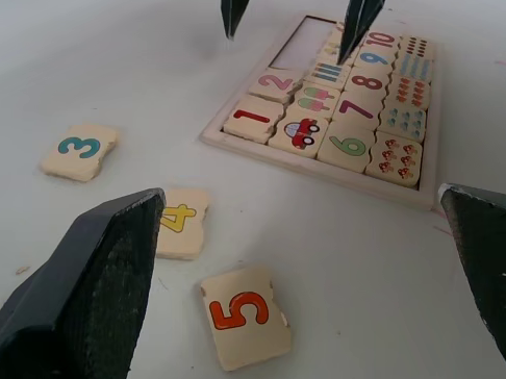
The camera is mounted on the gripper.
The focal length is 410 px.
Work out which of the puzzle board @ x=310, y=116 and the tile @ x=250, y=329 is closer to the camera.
Closer: the tile

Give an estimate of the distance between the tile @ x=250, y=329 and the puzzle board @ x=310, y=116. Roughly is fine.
They're about 14 centimeters apart.

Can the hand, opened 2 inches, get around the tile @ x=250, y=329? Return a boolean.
True

